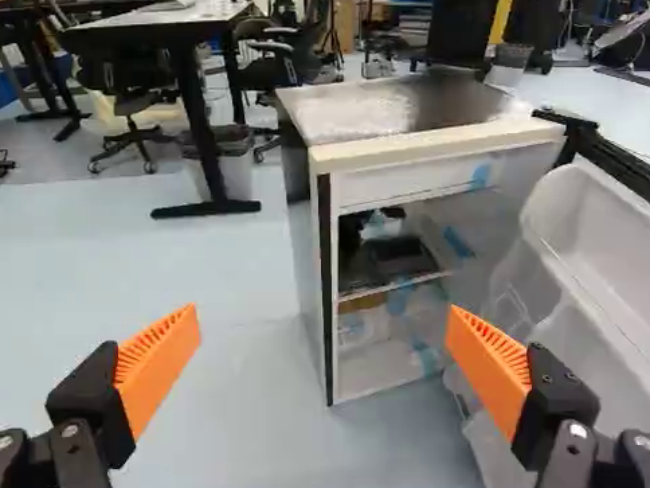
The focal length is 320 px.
Find the distance between the spot at <458, 264> and the camera. (in m) Reply in plain English.
Answer:
Somewhere near 0.8 m.
what is the distance from camera to the spot at <441, 47> minus the distance to the spot at <613, 453>
(in m) Reply in plain English.
Answer:
Something like 3.8 m.
What's the distance to the spot at <194, 98> from the camera position in m? Reply in plain English.
Answer:
About 1.2 m.
Find the depth of the spot at <235, 128>. (in m) Reply in plain English.
Answer:
1.6 m, roughly.
